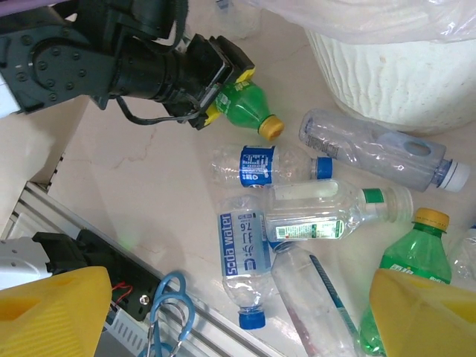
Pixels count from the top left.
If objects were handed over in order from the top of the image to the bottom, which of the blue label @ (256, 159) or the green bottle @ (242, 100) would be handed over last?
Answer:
the blue label
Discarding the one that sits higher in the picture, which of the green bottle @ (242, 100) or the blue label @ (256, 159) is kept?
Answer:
the blue label
